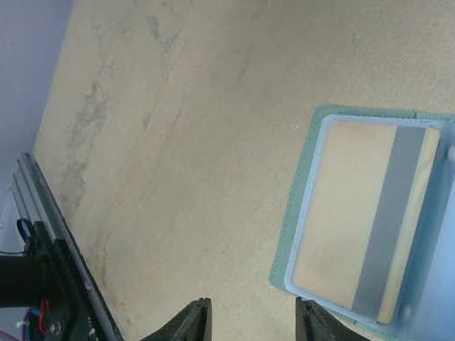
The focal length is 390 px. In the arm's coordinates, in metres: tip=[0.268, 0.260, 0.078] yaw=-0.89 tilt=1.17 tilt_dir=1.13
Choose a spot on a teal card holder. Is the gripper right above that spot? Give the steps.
Teal card holder: pixel (302, 204)
Spot straight below the gripper: (350, 312)
Error right in the picture: about -0.016 m
Error up in the picture: about 0.057 m
Picture right, in the arm's axes = (cos(yaw), sin(yaw)) = (cos(-0.89), sin(-0.89)) = (0.629, -0.777)
Picture up, in the arm's axes = (-sin(yaw), cos(yaw)) = (0.777, 0.629)
Move = error right * picture right + error up * picture up = -0.016 * (0.629, -0.777) + 0.057 * (0.777, 0.629) = (0.034, 0.048) m
Goal = tip + move = (0.268, 0.260) + (0.034, 0.048) = (0.302, 0.308) m
Length of the move = sqrt(0.034^2 + 0.048^2) = 0.059 m
Lined up (within 0.02 m)? 0.059 >= 0.02, so no
